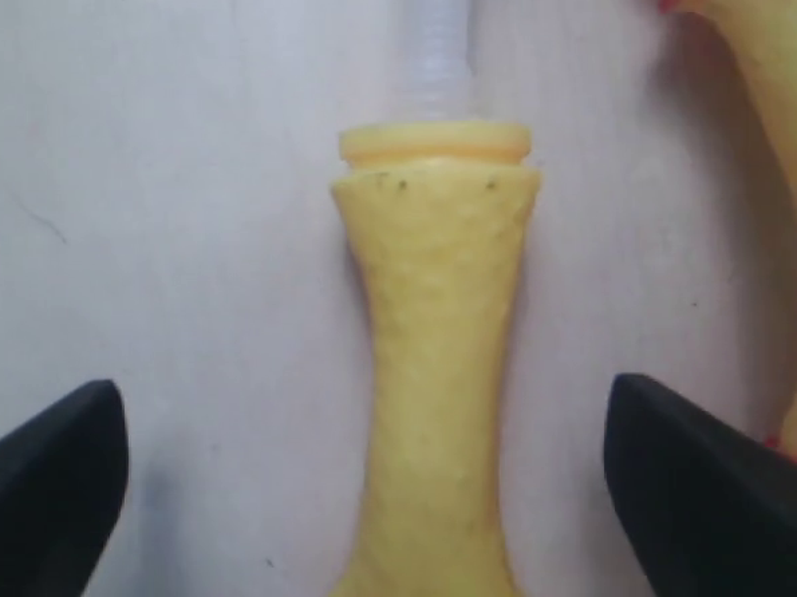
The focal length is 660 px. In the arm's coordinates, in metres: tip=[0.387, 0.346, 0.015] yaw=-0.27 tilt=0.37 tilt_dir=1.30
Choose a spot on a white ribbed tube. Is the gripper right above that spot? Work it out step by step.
White ribbed tube: at (436, 91)
Spot straight below the gripper: (374, 432)
Error right in the image ≈ 0.013 m
Error up in the image ≈ 0.069 m
Image right, in the arm's axes = (cos(yaw), sin(yaw)) = (cos(-0.27), sin(-0.27)) = (0.964, -0.267)
Image up, in the arm's axes = (-sin(yaw), cos(yaw)) = (0.267, 0.964)
Move = error right · image right + error up · image up = 0.013 · (0.964, -0.267) + 0.069 · (0.267, 0.964) = (0.031, 0.063) m
Target = tip + move = (0.387, 0.346) + (0.031, 0.063) = (0.418, 0.409) m
Length of the move = √(0.031² + 0.063²) = 0.070 m
Lined up (within 0.02 m)? 0.070 ≥ 0.02, so no
